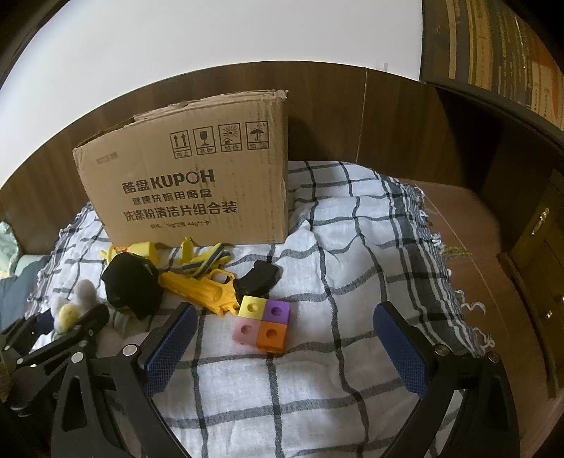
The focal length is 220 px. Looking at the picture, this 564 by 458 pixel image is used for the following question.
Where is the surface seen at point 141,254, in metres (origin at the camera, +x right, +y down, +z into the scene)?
(-0.154, 0.014, 0.198)

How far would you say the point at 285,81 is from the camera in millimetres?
272

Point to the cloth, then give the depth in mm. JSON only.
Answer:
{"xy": [353, 247], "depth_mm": 218}

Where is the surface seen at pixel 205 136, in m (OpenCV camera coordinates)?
(-0.063, -0.084, 0.151)

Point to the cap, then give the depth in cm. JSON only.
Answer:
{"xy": [132, 285], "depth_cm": 15.0}

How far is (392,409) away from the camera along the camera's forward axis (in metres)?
0.111

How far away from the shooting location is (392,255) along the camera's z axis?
0.221 metres

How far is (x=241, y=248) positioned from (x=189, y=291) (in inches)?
2.91

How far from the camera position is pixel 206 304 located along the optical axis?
177 millimetres

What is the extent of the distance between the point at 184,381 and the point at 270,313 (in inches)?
3.66

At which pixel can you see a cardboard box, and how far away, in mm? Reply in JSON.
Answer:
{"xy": [190, 183], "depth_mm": 180}

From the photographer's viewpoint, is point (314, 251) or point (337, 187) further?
point (337, 187)

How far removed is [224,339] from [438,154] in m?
0.500

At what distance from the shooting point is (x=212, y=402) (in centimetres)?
12.4

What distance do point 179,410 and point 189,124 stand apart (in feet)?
0.736

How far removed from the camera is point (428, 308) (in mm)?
172

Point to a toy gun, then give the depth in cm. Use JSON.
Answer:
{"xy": [204, 289], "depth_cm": 18.4}

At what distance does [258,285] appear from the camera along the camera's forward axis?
190mm

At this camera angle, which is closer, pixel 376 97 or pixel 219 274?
pixel 219 274

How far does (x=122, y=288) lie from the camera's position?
14.4 centimetres

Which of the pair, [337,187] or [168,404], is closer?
[168,404]
